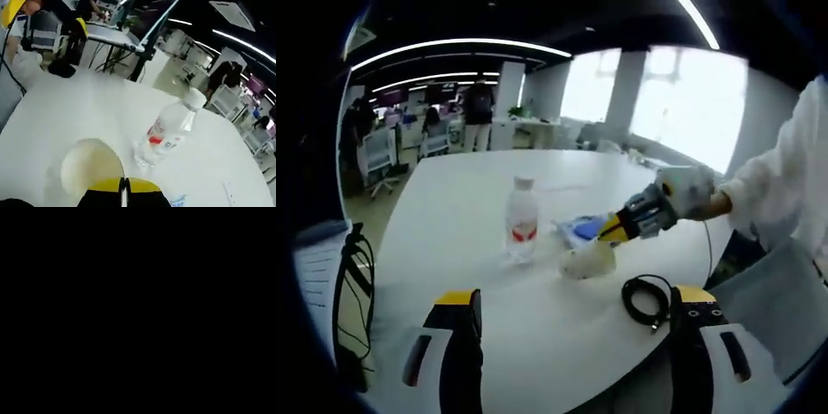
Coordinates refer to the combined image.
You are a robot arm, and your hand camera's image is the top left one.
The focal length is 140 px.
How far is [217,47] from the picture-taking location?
4.62m

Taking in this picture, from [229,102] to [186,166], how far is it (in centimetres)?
278.0

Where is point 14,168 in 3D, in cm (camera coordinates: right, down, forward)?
(-19.0, 9.8, 13.0)

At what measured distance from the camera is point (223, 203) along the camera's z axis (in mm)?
251

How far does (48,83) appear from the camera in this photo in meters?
0.33

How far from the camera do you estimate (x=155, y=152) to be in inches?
8.93

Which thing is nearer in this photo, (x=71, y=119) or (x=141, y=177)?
(x=141, y=177)

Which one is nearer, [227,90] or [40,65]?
[40,65]

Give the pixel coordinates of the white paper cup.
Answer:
[91,166]

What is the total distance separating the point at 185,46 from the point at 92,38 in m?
5.55

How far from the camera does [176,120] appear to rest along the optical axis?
20.2cm

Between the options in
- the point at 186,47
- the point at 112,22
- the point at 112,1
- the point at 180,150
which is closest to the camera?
the point at 180,150

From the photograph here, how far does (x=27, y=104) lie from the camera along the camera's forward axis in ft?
0.79

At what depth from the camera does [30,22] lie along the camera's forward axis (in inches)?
37.40

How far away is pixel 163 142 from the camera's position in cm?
21.2

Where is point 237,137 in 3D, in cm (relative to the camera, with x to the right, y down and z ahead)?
(68.9, 20.3, 73.6)

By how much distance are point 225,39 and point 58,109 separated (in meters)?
6.15

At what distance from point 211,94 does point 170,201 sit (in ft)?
10.97

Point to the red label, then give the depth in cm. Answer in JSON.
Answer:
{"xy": [155, 139], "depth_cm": 22.2}
